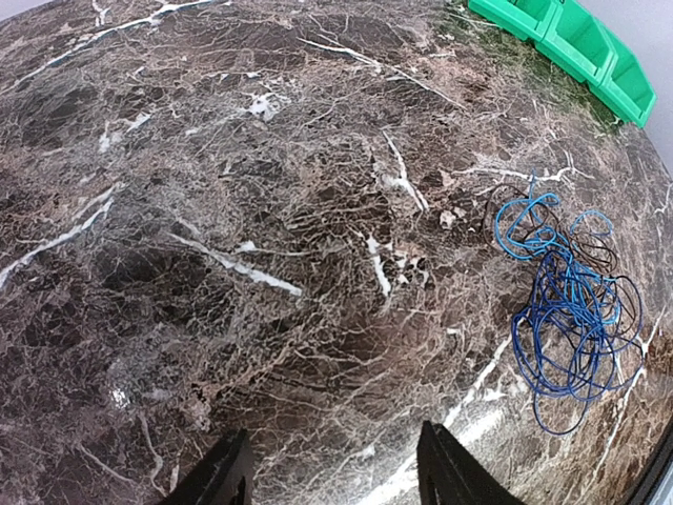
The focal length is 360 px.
Given 14 cm, is the spot at [382, 368] nearer the camera than that? Return a boolean.
Answer: False
How far off is the spot at [413, 321] from whoever took this picture? [cm]
Answer: 22.1 cm
What's the distance from my viewpoint to the spot at [230, 219]? [cm]
Answer: 21.3 cm
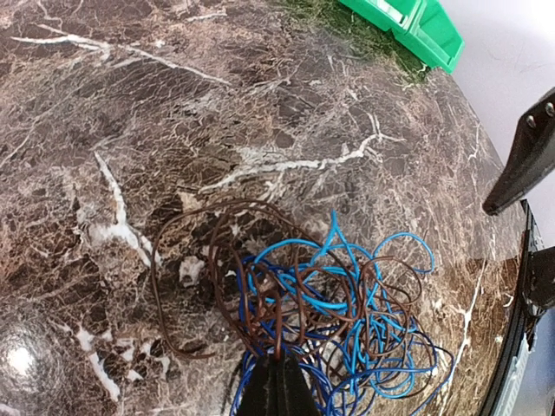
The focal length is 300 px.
Given 30 cm, is the spot at [524, 206] nearer the camera than that? Return a boolean.
Answer: False
How far off is the spot at [24, 195] from whoever took this picture? [cm]
Answer: 11.7 cm
What's the distance from my viewpoint to the spot at [392, 360]? [cm]
Answer: 18.9 cm
